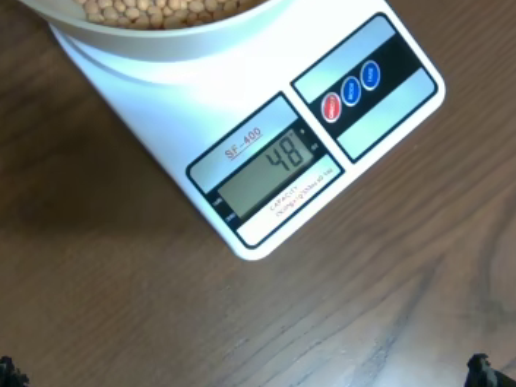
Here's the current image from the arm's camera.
Measured from the camera's view, what's the offset of the display at (279, 162) from the scale at (266, 121) in left/right, up/down and forward/back? Use centimeters. Round it. Count right and down and forward as positive.
=> (+1, +2, +0)
Quick check: is the display less than 0.86 cm wide? Write 1 for yes and 0 for no.
=> 0
